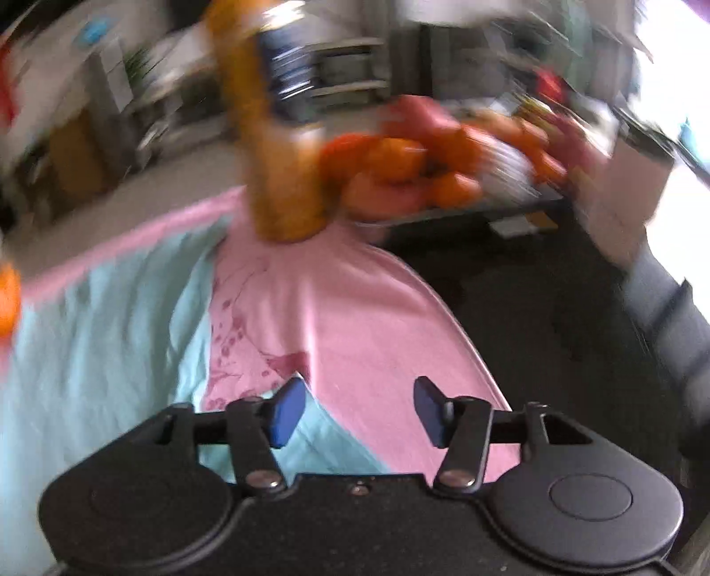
What's the z-distance of the pink cloth at pixel 355,319 from the camera?
24.8cm

Ranking the surface at 146,371 and the surface at 196,306 by distance from the camera, which comes out farther?
the surface at 196,306

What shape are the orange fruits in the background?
The orange fruits are round.

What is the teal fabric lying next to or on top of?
The teal fabric is lying on the pink cloth.

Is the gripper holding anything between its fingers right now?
No, nothing

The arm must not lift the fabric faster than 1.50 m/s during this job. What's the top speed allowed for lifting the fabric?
1.50 m/s

